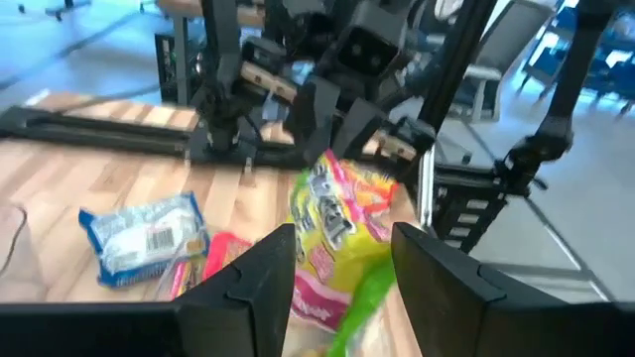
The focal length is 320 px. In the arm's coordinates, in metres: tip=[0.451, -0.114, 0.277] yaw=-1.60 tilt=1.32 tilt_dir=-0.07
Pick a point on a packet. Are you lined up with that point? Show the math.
Packet: pixel (332, 223)
Going straight down, the gripper lands at: (333, 289)
Offset right in the picture: about -0.002 m
Offset up in the picture: about 0.023 m
Picture right, in the arm's axes = (cos(yaw), sin(yaw)) = (cos(-1.60), sin(-1.60)) = (-0.029, -1.000)
Picture up, in the arm's axes = (-sin(yaw), cos(yaw)) = (1.000, -0.029)
Move = offset right * picture right + offset up * picture up = -0.002 * (-0.029, -1.000) + 0.023 * (1.000, -0.029) = (0.023, 0.001) m
Goal = tip + move = (0.451, -0.114) + (0.023, 0.001) = (0.474, -0.113) m
Length of the move = sqrt(0.023^2 + 0.001^2) = 0.023 m
Lined up (within 0.02 m)? 0.023 >= 0.02, so no
